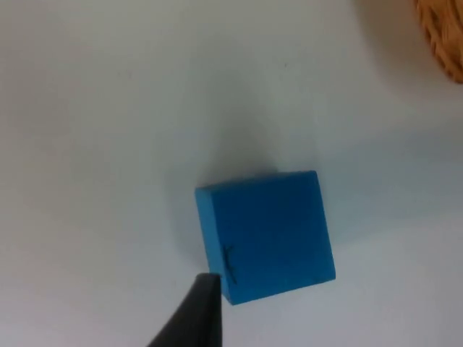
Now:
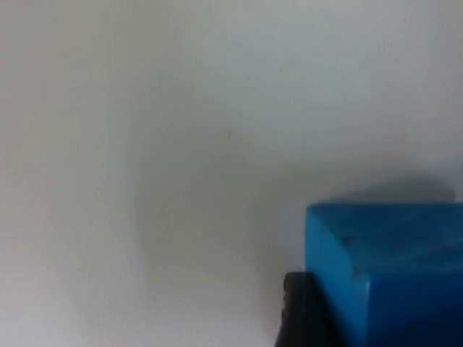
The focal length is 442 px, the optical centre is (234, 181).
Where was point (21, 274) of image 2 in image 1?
[57, 226]
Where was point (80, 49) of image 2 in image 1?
[88, 110]
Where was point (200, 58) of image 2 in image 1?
[148, 112]
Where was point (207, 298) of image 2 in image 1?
[157, 239]
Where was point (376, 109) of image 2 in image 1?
[242, 134]
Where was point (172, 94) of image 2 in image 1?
[134, 130]
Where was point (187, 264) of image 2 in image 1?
[145, 220]
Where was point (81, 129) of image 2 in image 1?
[88, 149]
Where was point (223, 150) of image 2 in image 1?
[163, 157]
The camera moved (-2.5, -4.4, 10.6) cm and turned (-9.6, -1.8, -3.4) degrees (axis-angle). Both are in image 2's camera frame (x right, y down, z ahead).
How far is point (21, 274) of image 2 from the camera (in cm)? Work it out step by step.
Match in image 1: (57, 226)
Lens distortion: small
With the camera's turn undone = (57, 226) rotated by (9.6, 1.8, 3.4) degrees = (73, 142)
Disparity in y = 142 - 274 = -132 px
Pixels from centre = 142 - 181 = -39 px
Depth = (focal length * move down - pixels from centre * move ahead) / disparity = (442 * (-4.4) - (-39) * 10.6) / (-132) = (-1944.8 - (-413.4)) / (-132) = -1531.4 / (-132) = 11.6 cm
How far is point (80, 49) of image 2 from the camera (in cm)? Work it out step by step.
Match in image 1: (88, 110)
Lens distortion: small
With the camera's turn undone = (88, 110) rotated by (9.6, 1.8, 3.4) degrees = (104, 24)
Disparity in y = 24 - 49 = -25 px
Pixels from centre = 24 - 181 = -157 px
Depth = (focal length * move down - pixels from centre * move ahead) / disparity = (442 * (-4.4) - (-157) * 10.6) / (-25) = (-1944.8 - (-1664.2)) / (-25) = -280.6 / (-25) = 11.2 cm
